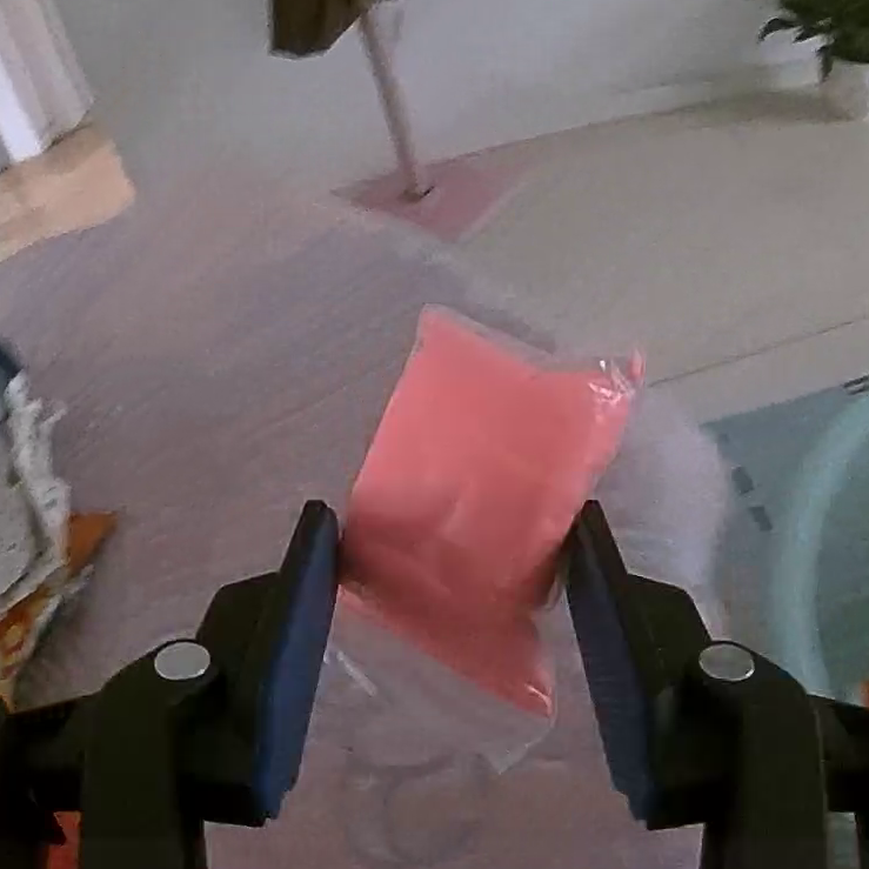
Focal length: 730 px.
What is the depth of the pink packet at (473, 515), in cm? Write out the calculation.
Actual size ≈ 5.4 cm
Endpoints: (435, 657), (519, 345)
Apparent size = √((519 - 435)² + (657 - 345)²) = 323 px
Distance from the camera = focal length · actual size / apparent size = 730 · 5.4 / 323 = 12.2 cm
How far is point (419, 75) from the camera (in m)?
1.69
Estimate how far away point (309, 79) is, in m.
1.63
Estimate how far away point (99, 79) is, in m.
1.53
